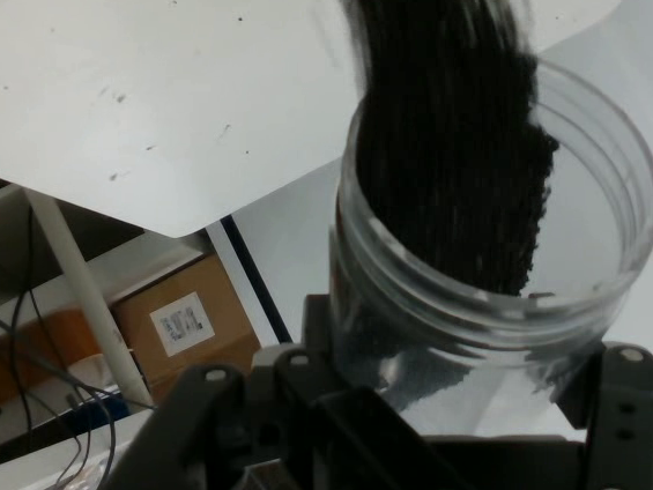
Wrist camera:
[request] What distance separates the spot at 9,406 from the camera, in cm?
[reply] Somewhere near 133.2 cm.
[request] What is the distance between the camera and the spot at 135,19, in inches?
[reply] It's roughly 15.5 in from the lens.
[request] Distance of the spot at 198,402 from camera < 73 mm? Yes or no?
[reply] no
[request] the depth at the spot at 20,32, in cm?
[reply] It's roughly 35.9 cm from the lens.
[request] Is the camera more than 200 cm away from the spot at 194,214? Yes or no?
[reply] no
